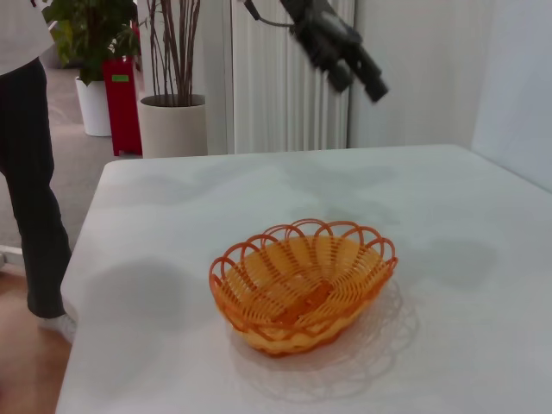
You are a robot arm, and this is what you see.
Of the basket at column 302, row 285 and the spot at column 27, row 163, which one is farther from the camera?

the spot at column 27, row 163

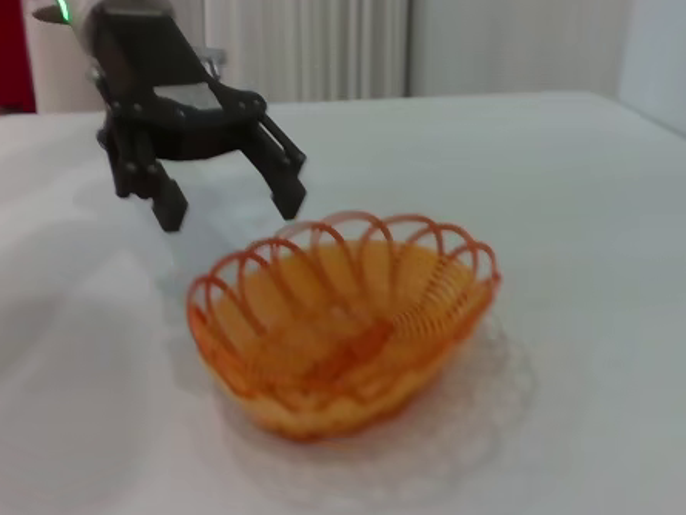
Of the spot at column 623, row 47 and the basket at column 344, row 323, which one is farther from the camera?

the spot at column 623, row 47

